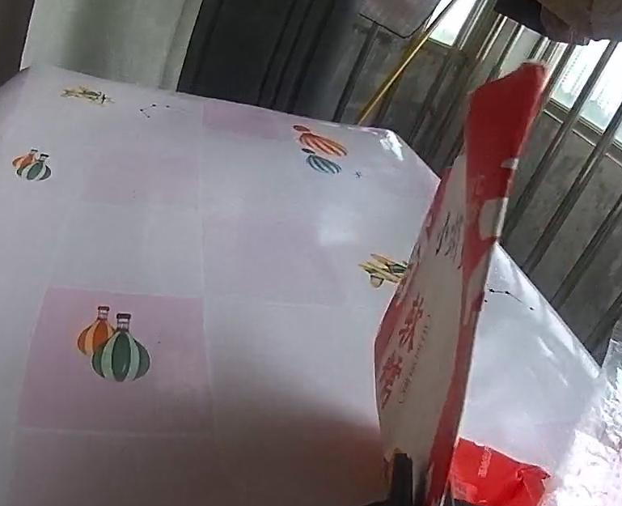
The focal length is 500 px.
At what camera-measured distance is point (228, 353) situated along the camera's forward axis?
0.852 feet

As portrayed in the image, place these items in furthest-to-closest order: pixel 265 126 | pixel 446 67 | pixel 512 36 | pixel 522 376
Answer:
pixel 446 67, pixel 512 36, pixel 265 126, pixel 522 376

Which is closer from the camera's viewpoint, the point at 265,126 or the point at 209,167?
the point at 209,167

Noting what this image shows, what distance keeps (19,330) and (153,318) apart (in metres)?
0.08

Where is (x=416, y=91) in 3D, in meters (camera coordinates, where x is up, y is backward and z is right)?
(0.610, -1.755, 0.362)

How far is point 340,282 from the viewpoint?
13.79 inches

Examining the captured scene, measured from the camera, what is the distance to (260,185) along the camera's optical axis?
0.45 meters

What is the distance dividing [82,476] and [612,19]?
3.211 feet

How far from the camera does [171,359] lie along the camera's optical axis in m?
0.24

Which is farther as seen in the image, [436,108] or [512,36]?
[436,108]

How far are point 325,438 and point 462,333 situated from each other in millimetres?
151

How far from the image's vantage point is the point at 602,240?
98.2 centimetres

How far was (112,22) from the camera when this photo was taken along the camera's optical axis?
31.15 inches

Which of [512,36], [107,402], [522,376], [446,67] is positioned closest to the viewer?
[107,402]

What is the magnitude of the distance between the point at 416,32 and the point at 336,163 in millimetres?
1077

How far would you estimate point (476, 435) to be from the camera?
0.841 feet

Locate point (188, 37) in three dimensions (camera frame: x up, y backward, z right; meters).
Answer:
(0.449, -0.943, -0.269)

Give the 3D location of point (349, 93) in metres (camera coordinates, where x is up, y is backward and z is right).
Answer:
(0.566, -1.692, 0.115)

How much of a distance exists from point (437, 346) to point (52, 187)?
1.101ft

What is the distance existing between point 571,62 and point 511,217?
0.49 m

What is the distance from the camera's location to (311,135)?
24.30 inches

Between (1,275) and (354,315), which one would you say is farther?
(354,315)

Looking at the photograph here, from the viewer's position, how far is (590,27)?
84.7 centimetres
